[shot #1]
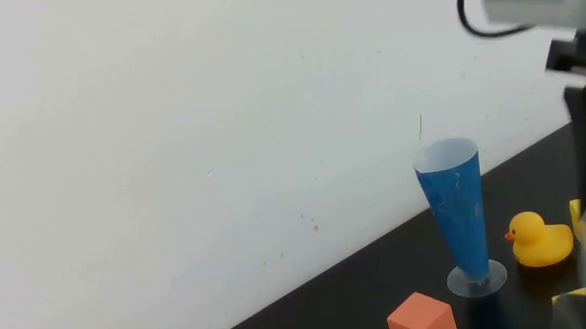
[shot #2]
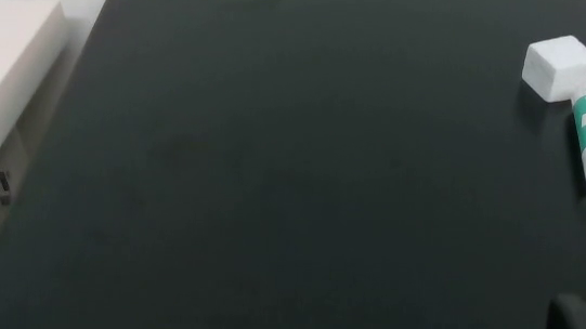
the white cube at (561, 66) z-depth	43.0 centimeters
